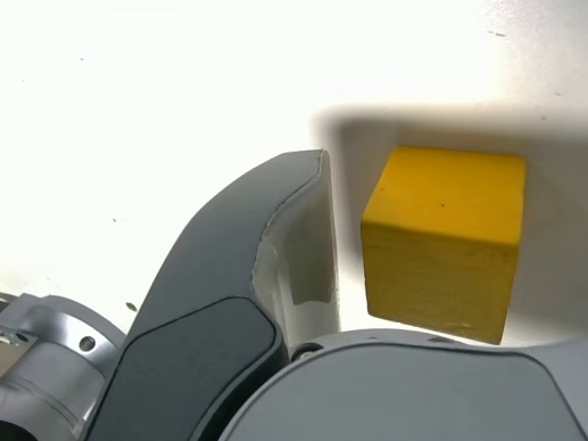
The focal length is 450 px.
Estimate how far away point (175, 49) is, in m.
0.16
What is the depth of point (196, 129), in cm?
17.6
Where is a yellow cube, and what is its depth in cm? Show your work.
Location: (442, 218)
Edges: (361, 234), (517, 251)
Apparent size = √((517 − 361)² + (251 − 234)²) = 157 px
Physical size ≈ 3.9 cm
Distance = focal length × physical size / apparent size = 450 × 3.9 / 157 = 11.2 cm
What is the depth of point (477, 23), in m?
0.12
